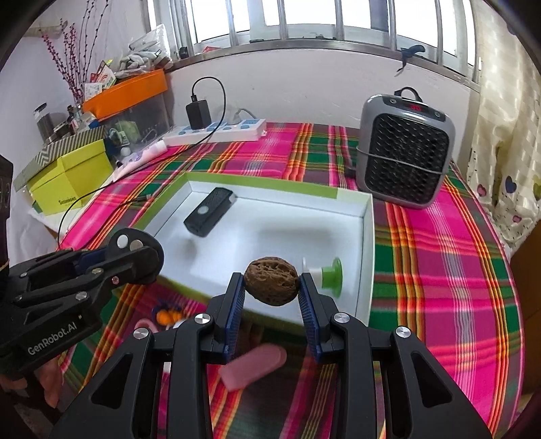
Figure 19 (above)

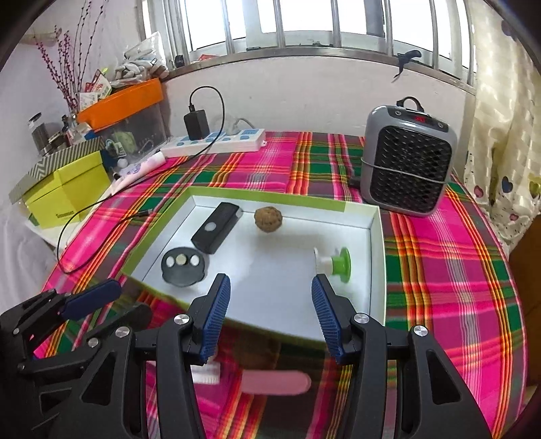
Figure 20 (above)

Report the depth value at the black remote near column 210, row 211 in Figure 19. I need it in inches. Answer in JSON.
{"answer_in": 8.6}
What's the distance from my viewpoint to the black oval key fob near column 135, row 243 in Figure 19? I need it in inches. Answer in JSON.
{"answer_in": 5.1}
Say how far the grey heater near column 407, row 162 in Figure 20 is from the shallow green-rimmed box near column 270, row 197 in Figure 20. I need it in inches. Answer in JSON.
{"answer_in": 6.4}
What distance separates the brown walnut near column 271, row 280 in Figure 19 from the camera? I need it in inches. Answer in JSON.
{"answer_in": 4.1}
